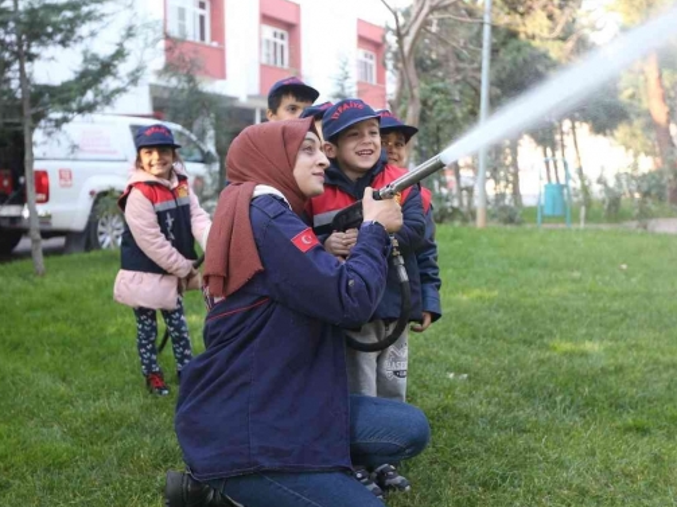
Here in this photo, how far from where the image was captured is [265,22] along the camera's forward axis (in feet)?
92.9

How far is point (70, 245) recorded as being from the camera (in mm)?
11793

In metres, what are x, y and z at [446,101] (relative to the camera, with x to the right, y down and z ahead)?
(2.32, -3.28, 18.02)

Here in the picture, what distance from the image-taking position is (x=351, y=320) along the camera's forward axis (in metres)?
2.91

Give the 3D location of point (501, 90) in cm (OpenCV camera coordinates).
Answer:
(466, -466, 2388)

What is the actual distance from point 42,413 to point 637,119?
2805cm

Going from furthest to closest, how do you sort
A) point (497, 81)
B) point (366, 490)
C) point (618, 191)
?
point (497, 81)
point (618, 191)
point (366, 490)

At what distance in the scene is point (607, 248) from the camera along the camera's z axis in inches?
491

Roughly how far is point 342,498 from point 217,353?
68 centimetres

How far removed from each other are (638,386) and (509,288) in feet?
11.8

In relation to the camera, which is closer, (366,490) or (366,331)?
(366,490)

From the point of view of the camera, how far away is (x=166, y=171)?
523 centimetres

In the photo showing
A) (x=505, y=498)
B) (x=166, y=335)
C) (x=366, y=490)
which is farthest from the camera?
(x=166, y=335)

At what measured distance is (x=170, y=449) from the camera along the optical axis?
14.1ft

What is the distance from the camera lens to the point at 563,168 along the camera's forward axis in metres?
19.2

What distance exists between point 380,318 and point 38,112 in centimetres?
686

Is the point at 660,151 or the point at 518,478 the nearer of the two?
the point at 518,478

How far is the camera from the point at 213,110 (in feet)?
42.0

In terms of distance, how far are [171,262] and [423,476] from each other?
6.70ft

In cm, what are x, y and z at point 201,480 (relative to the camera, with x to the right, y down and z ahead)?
(-49, 82, 305)

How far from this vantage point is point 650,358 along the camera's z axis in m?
5.99

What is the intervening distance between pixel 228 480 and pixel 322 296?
76cm

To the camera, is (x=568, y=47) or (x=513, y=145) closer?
(x=568, y=47)
